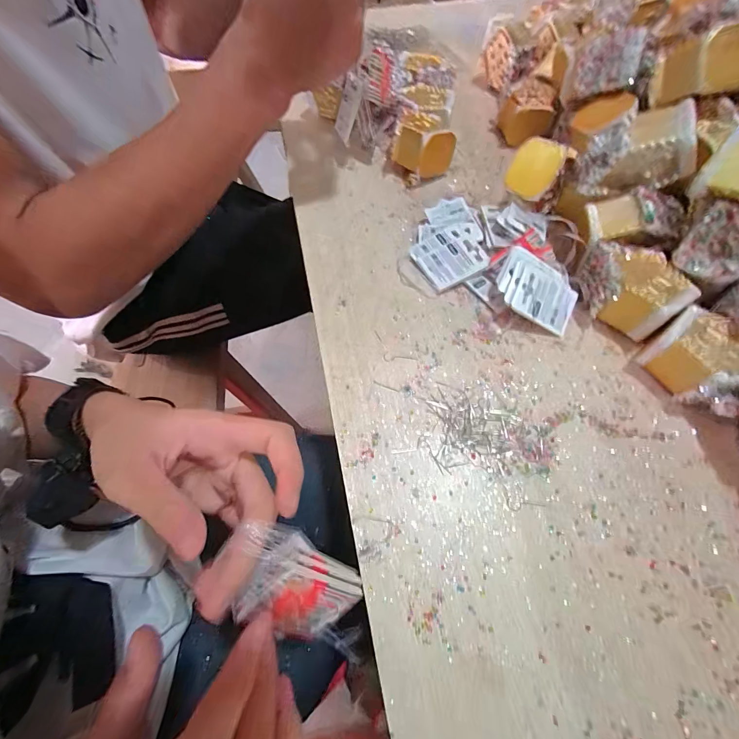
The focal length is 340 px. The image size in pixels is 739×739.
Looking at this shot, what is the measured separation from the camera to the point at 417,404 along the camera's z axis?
0.277 metres

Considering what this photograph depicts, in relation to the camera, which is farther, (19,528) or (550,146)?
(550,146)

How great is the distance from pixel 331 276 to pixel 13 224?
23.5cm

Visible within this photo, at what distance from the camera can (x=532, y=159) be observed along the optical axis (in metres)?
0.339

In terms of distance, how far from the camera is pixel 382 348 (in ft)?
0.992

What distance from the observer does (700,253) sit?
27.7 centimetres

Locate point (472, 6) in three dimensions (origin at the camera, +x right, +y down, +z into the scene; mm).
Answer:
(227, -796, 754)

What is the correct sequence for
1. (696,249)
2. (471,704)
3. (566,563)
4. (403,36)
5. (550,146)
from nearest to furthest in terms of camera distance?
(471,704)
(566,563)
(696,249)
(550,146)
(403,36)

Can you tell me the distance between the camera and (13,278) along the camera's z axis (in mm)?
261

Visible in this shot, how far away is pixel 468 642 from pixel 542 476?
11.7cm

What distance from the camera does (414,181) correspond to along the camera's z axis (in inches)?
15.95

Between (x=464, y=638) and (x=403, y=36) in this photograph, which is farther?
(x=403, y=36)

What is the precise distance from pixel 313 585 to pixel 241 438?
9.0 centimetres

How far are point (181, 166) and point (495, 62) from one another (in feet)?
1.633

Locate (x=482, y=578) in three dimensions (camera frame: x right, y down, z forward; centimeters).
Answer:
(7.2, 13.3, 21.9)

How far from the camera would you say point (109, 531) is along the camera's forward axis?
0.293 meters

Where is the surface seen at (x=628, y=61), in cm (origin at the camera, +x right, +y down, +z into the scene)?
(26.5, -31.5, 35.2)

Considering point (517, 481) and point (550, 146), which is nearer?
point (517, 481)

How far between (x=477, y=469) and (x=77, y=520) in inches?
12.98

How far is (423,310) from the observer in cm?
32.1

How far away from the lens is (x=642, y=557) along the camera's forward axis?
8.87 inches

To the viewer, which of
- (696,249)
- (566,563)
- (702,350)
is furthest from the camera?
(696,249)

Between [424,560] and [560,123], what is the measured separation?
1.654ft
